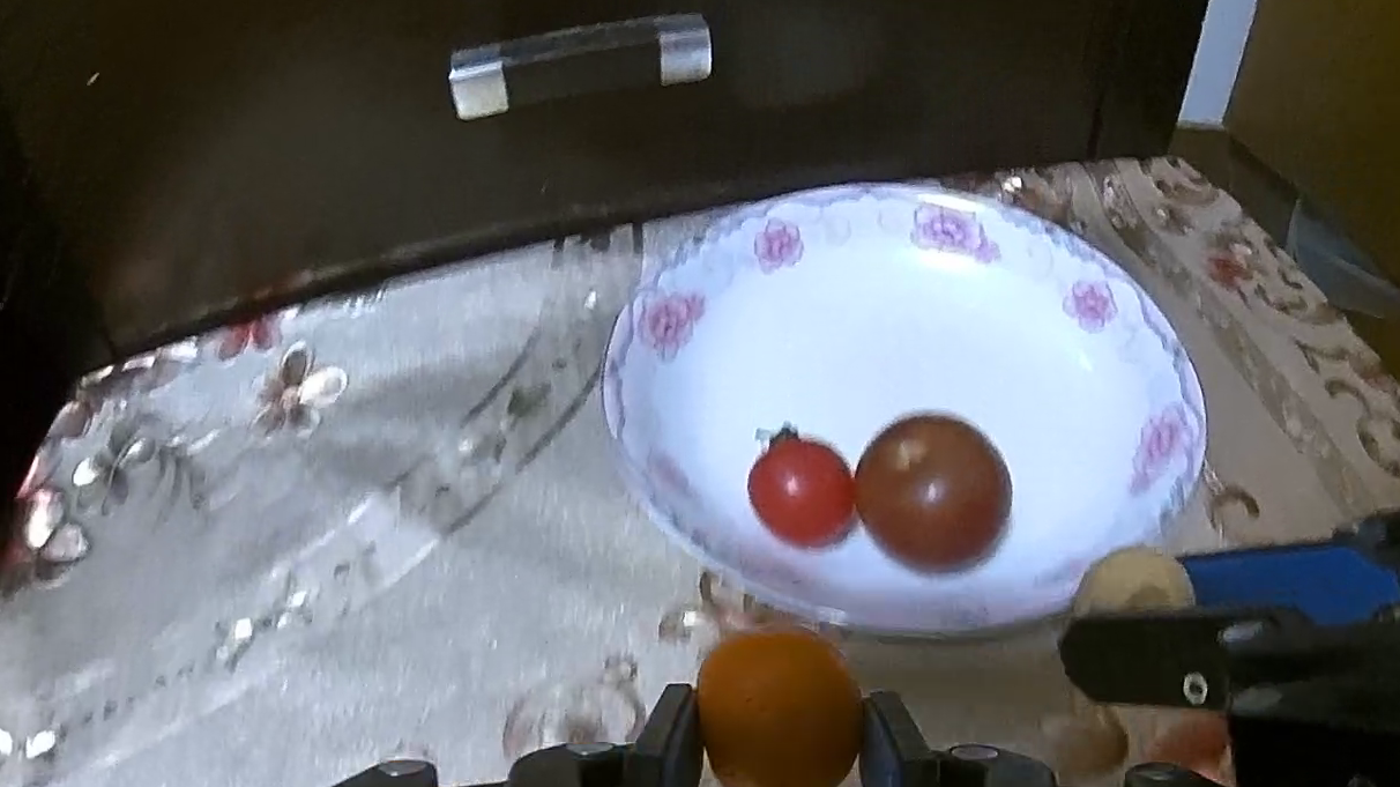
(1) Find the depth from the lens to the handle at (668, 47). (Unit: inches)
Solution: It's roughly 10.2 in from the lens.
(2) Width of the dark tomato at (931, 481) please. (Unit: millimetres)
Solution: Looks like 41 mm.
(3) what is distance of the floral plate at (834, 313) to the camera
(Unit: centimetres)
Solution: Its depth is about 29.4 cm.
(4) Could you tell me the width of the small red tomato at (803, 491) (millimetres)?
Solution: Close to 30 mm.
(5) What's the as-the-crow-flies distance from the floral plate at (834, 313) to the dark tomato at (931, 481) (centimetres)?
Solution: Around 10.6 cm, point to point.
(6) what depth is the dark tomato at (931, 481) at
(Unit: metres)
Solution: Looks like 0.210 m.
